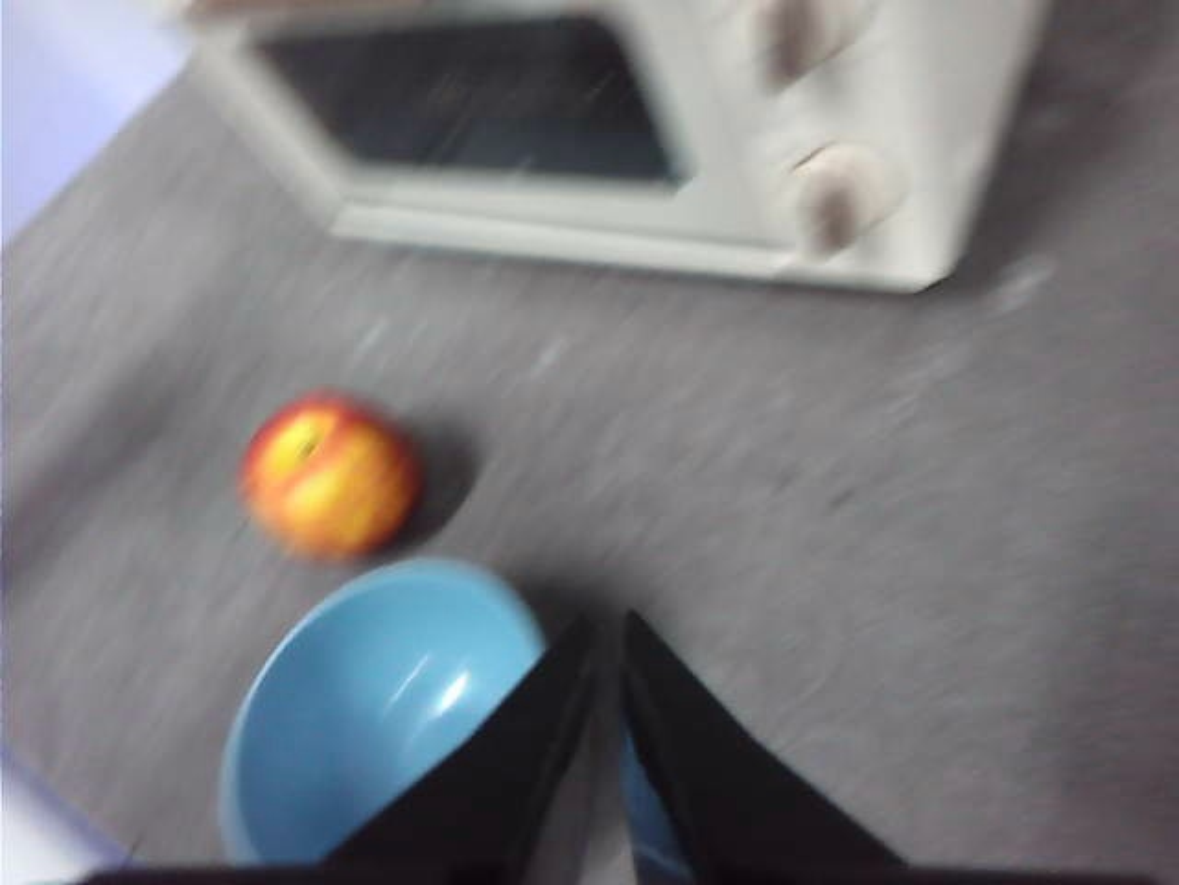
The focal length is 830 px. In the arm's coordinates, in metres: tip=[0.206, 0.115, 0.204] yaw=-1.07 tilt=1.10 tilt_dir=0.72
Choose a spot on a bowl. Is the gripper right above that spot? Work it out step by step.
Bowl: at (378, 708)
Going straight down, the gripper lands: below the image
Offset right in the image ≈ -0.161 m
Offset up in the image ≈ 0.069 m
Image right, in the arm's axes = (cos(yaw), sin(yaw)) = (cos(-1.07), sin(-1.07)) = (0.480, -0.877)
Image up, in the arm's axes = (-sin(yaw), cos(yaw)) = (0.877, 0.480)
Move = offset right × image right + offset up × image up = -0.161 × (0.480, -0.877) + 0.069 × (0.877, 0.480) = (-0.017, 0.174) m
Target = tip + move = (0.206, 0.115) + (-0.017, 0.174) = (0.189, 0.289) m
Distance to move = √((-0.017)² + 0.174²) = 0.175 m
Lined up (within 0.02 m)? 0.175 ≥ 0.02, so no
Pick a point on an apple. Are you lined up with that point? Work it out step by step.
Apple: at (328, 472)
Going straight down, the gripper lands: below the image
Offset right in the image ≈ -0.170 m
Offset up in the image ≈ 0.152 m
Image right, in the arm's axes = (cos(yaw), sin(yaw)) = (cos(-1.07), sin(-1.07)) = (0.480, -0.877)
Image up, in the arm's axes = (-sin(yaw), cos(yaw)) = (0.877, 0.480)
Move = offset right × image right + offset up × image up = -0.170 × (0.480, -0.877) + 0.152 × (0.877, 0.480) = (0.052, 0.222) m
Target = tip + move = (0.206, 0.115) + (0.052, 0.222) = (0.258, 0.337) m
Distance to move = √(0.052² + 0.222²) = 0.228 m
Lined up (within 0.02 m)? 0.228 ≥ 0.02, so no
